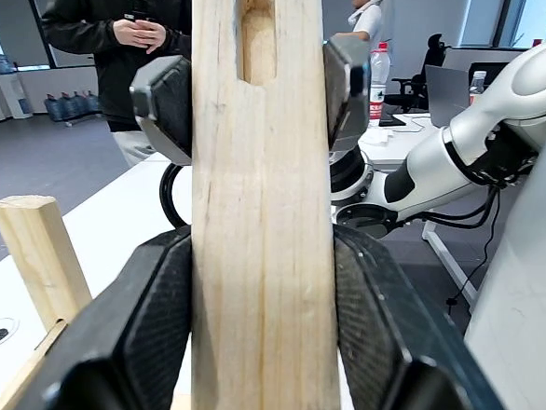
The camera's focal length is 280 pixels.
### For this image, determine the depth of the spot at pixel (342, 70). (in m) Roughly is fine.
0.08 m

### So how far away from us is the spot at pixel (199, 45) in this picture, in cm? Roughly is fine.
10 cm

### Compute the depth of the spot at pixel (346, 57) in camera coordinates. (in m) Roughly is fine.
0.08 m

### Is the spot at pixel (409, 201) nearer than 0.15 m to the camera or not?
no

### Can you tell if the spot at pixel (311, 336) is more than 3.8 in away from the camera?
no

